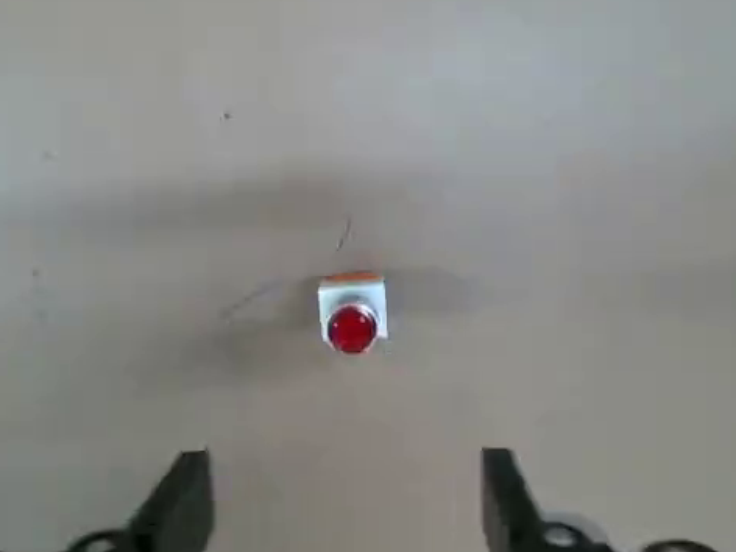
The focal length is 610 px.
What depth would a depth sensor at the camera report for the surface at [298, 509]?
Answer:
417 mm
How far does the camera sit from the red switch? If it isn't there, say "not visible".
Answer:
304 mm
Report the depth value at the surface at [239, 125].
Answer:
358 mm
